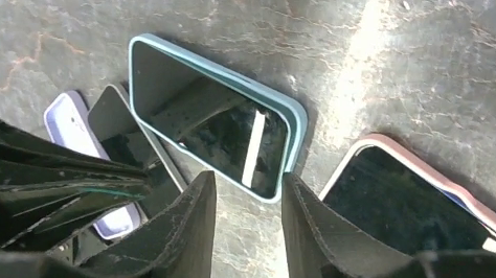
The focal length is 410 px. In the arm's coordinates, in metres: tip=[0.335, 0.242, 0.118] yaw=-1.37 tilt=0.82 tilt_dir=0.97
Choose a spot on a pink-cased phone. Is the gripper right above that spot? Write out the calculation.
Pink-cased phone: at (380, 141)
Where the gripper would land: (362, 114)
Error right in the image ≈ 0.014 m
Error up in the image ≈ -0.010 m
Image right, in the arm's axes = (cos(yaw), sin(yaw)) = (cos(-1.37), sin(-1.37)) = (0.199, -0.980)
Image up, in the arm's axes = (-sin(yaw), cos(yaw)) = (0.980, 0.199)
Move = error right · image right + error up · image up = 0.014 · (0.199, -0.980) + (-0.010) · (0.980, 0.199) = (-0.007, -0.016) m
Goal = tip + move = (0.335, 0.242) + (-0.007, -0.016) = (0.328, 0.226) m
Distance to move = √((-0.007)² + (-0.016)²) = 0.017 m
Lined up (within 0.02 m)? 0.017 < 0.02, so yes
